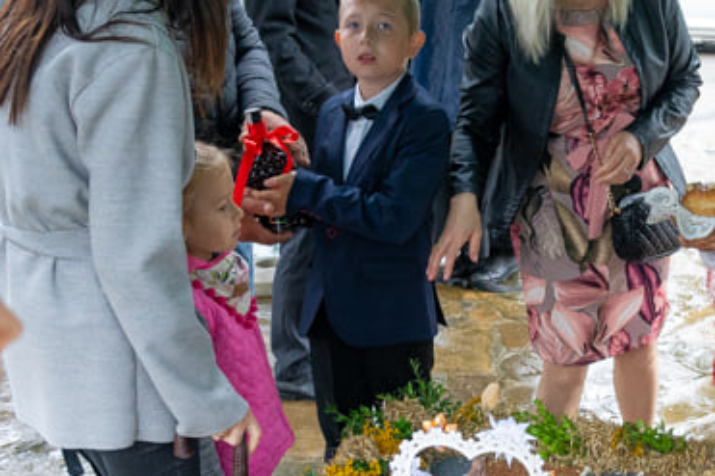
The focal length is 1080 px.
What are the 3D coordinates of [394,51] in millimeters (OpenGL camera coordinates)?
(106, 502, -3020)

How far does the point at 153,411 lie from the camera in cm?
227

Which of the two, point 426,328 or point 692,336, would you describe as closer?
point 426,328

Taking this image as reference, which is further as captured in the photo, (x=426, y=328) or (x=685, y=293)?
(x=685, y=293)

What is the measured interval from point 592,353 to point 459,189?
26.0 inches

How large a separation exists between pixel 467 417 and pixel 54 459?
2022 mm

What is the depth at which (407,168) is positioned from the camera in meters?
2.99

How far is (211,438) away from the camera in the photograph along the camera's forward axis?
2.44 m

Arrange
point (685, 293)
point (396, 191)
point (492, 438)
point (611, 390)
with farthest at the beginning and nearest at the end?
point (685, 293) → point (611, 390) → point (396, 191) → point (492, 438)

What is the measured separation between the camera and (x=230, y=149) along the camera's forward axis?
3382mm

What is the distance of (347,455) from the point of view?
2781mm

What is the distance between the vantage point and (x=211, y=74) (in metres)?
2.30

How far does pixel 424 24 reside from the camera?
5101 mm

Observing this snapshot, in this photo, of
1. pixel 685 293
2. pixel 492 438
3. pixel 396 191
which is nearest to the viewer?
pixel 492 438

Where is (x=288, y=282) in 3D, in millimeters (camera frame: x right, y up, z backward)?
(-238, -161, -3925)

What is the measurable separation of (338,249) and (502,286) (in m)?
2.95

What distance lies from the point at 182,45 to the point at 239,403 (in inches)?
28.8

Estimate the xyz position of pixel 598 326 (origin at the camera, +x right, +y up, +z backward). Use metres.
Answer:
(0.75, -0.27, -3.30)

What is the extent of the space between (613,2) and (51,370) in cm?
188

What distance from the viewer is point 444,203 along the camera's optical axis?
131 inches

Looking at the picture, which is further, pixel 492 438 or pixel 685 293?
pixel 685 293

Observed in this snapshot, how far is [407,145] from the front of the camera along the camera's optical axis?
3.01 m

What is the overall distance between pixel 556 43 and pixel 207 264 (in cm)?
123
